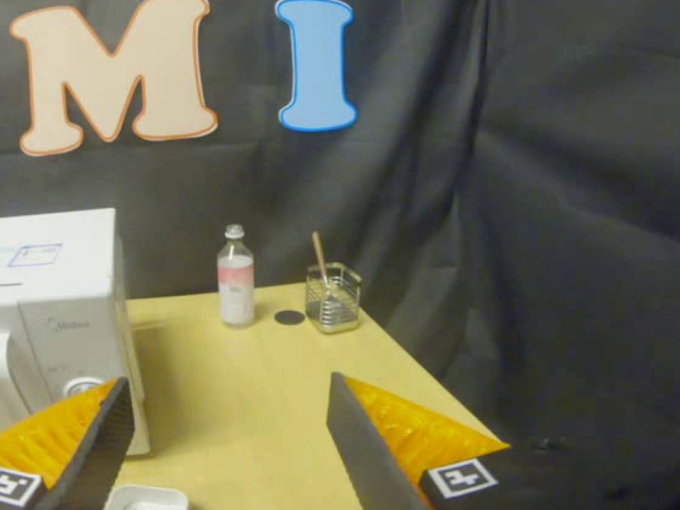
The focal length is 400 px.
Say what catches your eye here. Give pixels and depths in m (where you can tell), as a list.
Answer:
- glass jar [334,297]
- small bottle [236,274]: 0.610 m
- worktop [248,432]: 0.418 m

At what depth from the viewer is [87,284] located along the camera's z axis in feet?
0.831

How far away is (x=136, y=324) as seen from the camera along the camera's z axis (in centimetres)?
60.7

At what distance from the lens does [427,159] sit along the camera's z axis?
81.3 cm

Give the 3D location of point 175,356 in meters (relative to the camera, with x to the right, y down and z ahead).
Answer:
(-0.241, 0.183, 0.542)

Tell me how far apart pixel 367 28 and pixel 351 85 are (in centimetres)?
13.9

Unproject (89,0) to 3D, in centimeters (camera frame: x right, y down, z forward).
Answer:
(-38.5, -49.4, 42.1)

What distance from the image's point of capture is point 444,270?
94.6 centimetres

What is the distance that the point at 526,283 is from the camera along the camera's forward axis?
79.7 cm

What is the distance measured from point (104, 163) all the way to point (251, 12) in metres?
0.406

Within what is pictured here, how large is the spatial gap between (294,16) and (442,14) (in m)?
0.330

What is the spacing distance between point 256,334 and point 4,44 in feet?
2.437

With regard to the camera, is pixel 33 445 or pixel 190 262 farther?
pixel 190 262

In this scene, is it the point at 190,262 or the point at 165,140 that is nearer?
the point at 165,140

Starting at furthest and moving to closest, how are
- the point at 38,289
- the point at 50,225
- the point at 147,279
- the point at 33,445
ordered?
the point at 147,279 → the point at 50,225 → the point at 38,289 → the point at 33,445

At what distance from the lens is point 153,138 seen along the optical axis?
57.8 centimetres

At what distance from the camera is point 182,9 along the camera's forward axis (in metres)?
0.498

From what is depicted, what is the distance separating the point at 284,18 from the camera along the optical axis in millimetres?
574
